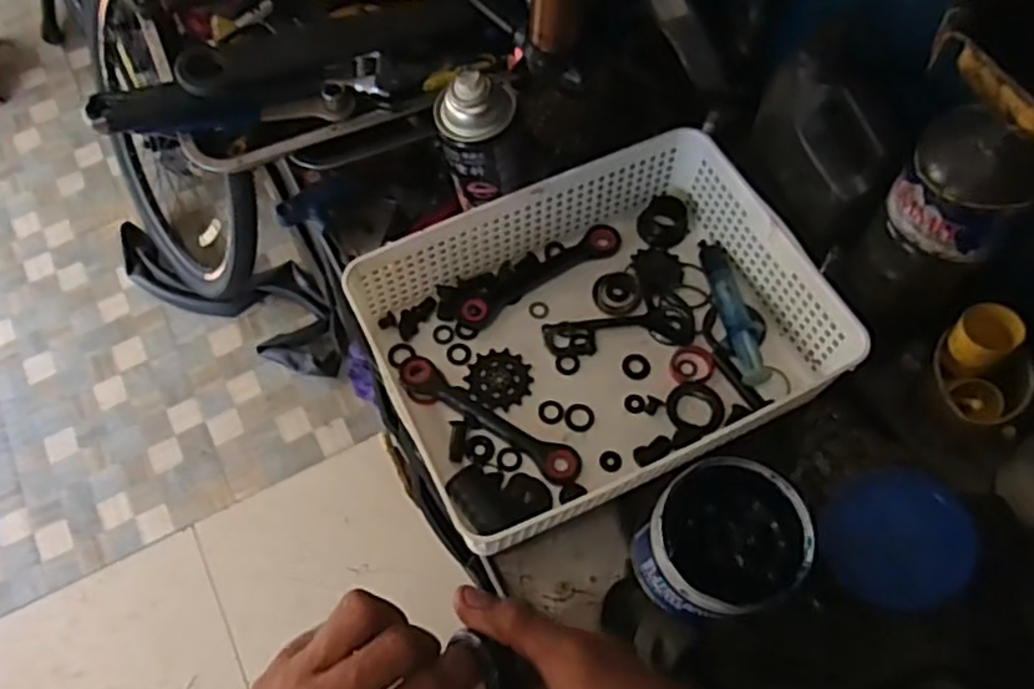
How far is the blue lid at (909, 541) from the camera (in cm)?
56.1
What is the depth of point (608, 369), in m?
0.559
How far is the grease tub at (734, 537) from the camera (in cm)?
54.1
